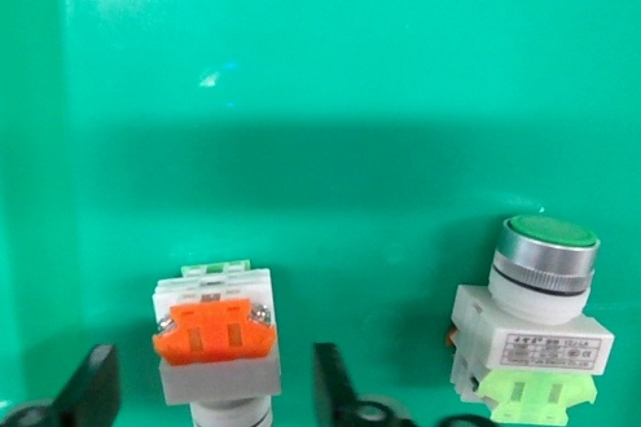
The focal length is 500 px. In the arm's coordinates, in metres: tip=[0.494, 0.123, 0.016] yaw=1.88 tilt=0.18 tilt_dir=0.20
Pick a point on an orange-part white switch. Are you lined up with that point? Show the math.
Orange-part white switch: at (215, 356)
Where the gripper would land: (215, 389)
Gap right in the image ~ 0.002 m
Gap up in the image ~ 0.018 m
Image right, in the arm's axes = (cos(yaw), sin(yaw)) = (cos(1.88), sin(1.88)) = (-0.304, 0.953)
Image up, in the arm's axes = (-sin(yaw), cos(yaw)) = (-0.953, -0.304)
Move = gap right * image right + gap up * image up = 0.002 * (-0.304, 0.953) + 0.018 * (-0.953, -0.304) = (-0.018, -0.004) m
Goal = tip + move = (0.494, 0.123) + (-0.018, -0.004) = (0.476, 0.119) m
Distance to move = sqrt((-0.018)**2 + (-0.004)**2) = 0.018 m
Lined up (within 0.02 m)? 0.018 < 0.02, so yes
